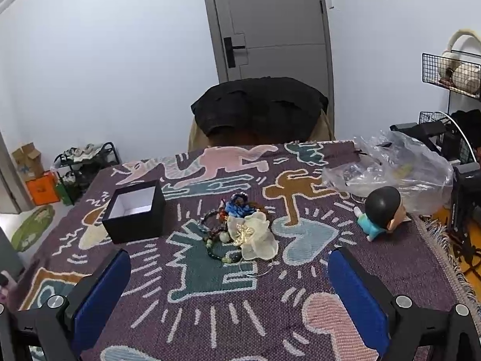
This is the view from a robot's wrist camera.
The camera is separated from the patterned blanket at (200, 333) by twenty-six centimetres.
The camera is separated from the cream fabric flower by thirty-eight centimetres.
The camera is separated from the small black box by forty-one centimetres.
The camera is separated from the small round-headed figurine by twenty-nine centimetres.
